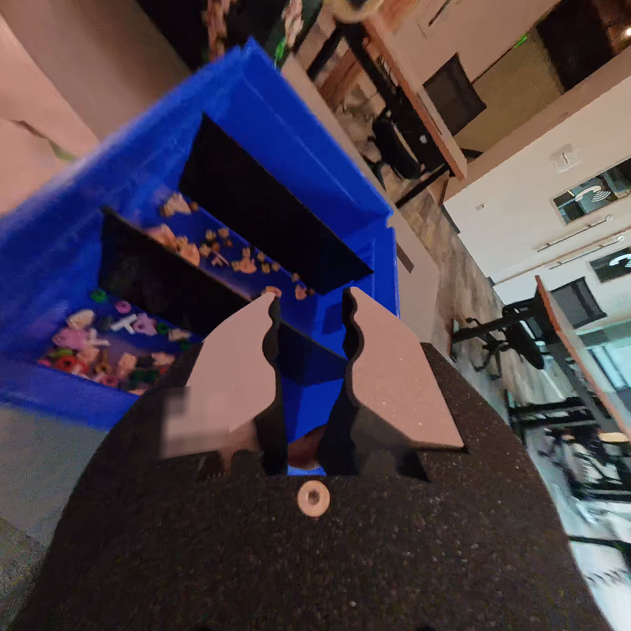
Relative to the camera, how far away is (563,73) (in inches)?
173.24

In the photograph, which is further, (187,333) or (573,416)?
(573,416)

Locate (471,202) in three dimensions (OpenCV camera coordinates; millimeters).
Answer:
(2398, -1739, 4079)

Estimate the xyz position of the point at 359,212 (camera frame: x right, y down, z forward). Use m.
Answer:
(0.055, -0.128, 0.328)

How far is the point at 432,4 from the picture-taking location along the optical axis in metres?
4.112

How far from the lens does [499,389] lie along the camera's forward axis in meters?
2.804

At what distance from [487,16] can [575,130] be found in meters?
2.698

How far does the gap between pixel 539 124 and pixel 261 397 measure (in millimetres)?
5285

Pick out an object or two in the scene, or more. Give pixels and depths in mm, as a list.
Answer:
- blue bin (307, 119): 261 mm

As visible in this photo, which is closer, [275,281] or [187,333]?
[187,333]

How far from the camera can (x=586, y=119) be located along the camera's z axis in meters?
3.110

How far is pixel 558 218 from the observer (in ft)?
12.293

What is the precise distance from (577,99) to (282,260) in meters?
5.175

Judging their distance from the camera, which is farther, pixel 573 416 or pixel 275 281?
pixel 573 416

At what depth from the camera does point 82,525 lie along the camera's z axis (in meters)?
0.049

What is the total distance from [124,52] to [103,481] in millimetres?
406

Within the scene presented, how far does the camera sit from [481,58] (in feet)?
14.760

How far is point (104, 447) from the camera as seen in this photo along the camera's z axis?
0.061m
